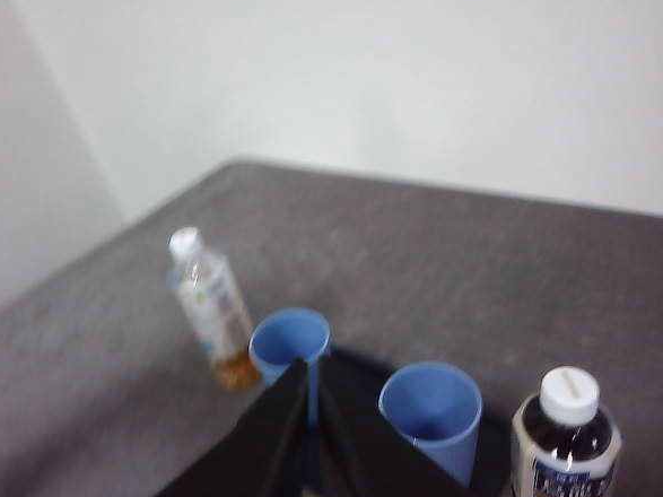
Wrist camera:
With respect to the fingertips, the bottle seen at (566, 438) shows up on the right side of the frame.
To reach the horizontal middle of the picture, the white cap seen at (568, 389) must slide left.
